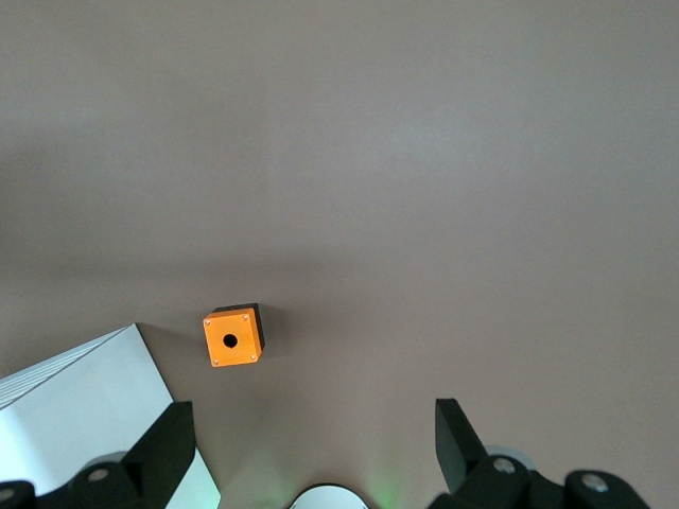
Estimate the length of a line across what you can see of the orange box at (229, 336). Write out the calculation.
Real size ≈ 8.2 cm
Opposite edges: (207, 340), (261, 331)
Size in the image = √((261 − 207)² + (340 − 331)²) = 55 px
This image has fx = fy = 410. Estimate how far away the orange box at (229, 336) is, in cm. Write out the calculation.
Distance = focal length × real size ÷ size in the image = 410 × 8.2 ÷ 55 = 61.1 cm
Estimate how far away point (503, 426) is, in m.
0.699
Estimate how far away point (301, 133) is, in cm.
62.5
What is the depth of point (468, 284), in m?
0.659
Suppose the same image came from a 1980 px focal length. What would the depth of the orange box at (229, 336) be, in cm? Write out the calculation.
Distance = focal length × real size ÷ size in the image = 1980 × 8.2 ÷ 55 = 295.2 cm
